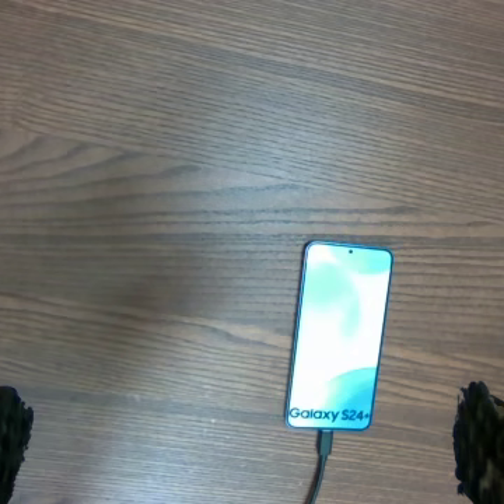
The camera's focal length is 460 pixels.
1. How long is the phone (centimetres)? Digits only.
15.7
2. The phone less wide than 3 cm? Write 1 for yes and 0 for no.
0
